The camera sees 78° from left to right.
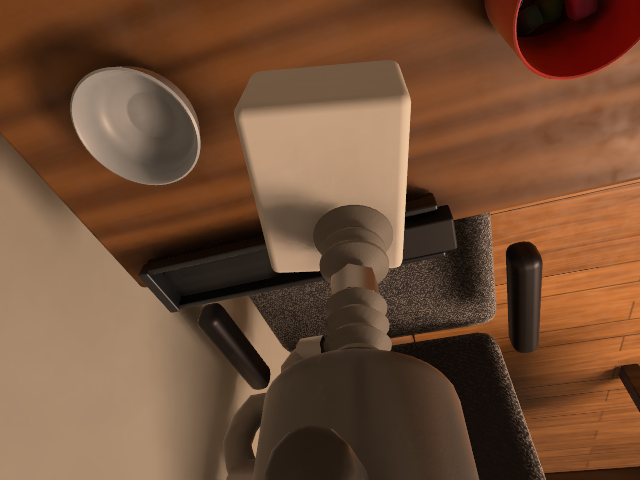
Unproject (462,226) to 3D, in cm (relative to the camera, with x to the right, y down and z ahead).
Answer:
(27.0, -2.6, 74.8)

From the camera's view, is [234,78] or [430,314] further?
[430,314]

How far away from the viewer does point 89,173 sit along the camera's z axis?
426 mm

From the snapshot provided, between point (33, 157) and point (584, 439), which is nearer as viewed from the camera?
point (33, 157)

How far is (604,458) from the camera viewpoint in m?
2.76

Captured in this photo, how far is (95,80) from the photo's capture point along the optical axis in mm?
326

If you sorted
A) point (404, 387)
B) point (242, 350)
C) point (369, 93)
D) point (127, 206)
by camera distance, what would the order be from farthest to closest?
1. point (242, 350)
2. point (127, 206)
3. point (369, 93)
4. point (404, 387)

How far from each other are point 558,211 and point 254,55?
4.522 feet

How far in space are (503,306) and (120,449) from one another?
157.0 centimetres

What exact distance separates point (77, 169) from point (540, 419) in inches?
110.80

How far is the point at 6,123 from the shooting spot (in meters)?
0.39

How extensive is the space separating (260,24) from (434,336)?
1800 millimetres

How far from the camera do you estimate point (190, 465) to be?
0.80 metres

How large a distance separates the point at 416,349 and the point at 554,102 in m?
0.69

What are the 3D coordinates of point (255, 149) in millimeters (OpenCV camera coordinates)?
(-17, -24, 105)

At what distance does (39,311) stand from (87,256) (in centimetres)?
12.6

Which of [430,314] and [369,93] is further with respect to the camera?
[430,314]

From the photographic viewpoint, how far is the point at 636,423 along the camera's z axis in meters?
2.40

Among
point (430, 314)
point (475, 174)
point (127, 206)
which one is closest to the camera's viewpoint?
point (475, 174)

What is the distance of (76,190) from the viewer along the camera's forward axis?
0.44m

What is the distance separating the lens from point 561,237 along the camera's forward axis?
1.46m

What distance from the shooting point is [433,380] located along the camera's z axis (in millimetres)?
69

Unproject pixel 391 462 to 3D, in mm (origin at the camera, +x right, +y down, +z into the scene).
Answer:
(10, 32, 56)
